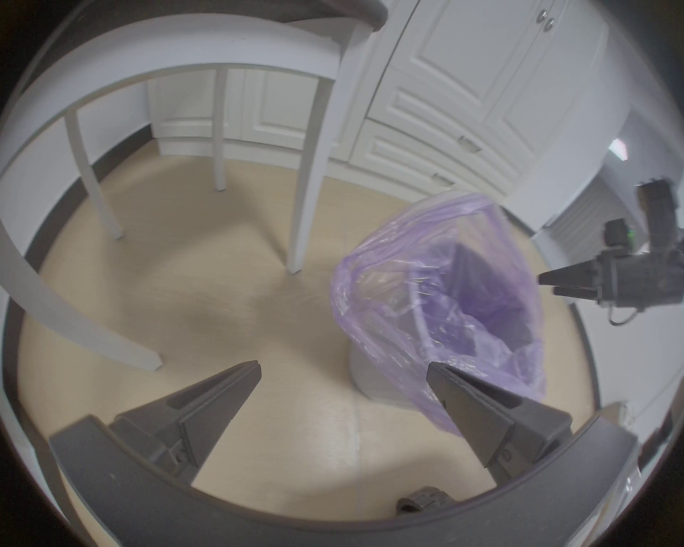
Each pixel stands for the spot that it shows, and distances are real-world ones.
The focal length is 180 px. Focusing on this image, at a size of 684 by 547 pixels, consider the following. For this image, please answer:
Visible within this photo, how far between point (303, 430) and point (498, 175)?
3.575 feet

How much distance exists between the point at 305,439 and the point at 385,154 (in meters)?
0.824

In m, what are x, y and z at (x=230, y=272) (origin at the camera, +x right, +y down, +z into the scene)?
(-0.233, -0.004, 0.350)

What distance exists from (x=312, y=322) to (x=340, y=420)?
0.611 ft

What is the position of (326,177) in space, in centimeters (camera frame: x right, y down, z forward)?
(-6.0, -38.6, 68.3)

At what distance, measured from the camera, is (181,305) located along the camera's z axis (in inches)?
11.02

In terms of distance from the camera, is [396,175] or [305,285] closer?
[305,285]

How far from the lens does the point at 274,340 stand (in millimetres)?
310

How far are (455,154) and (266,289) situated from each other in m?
0.791

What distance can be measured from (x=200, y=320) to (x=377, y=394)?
1.098 feet

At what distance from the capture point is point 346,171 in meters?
0.664

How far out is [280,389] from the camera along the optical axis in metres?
0.267

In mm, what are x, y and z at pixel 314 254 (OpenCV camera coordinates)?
(-68, -48, 446)

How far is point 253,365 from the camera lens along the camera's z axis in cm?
8.5

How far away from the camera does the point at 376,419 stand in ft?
0.917

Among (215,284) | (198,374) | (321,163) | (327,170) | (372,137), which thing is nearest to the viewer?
(321,163)

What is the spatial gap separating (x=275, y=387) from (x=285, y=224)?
14.99 inches

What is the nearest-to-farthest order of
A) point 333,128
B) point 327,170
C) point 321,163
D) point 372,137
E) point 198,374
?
point 333,128 → point 321,163 → point 198,374 → point 372,137 → point 327,170

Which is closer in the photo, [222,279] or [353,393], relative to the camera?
[353,393]

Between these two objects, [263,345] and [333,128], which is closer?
[333,128]

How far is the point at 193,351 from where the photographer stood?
25.0 centimetres

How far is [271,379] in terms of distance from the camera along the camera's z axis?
27.2 cm

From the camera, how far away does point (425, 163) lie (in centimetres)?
61.1
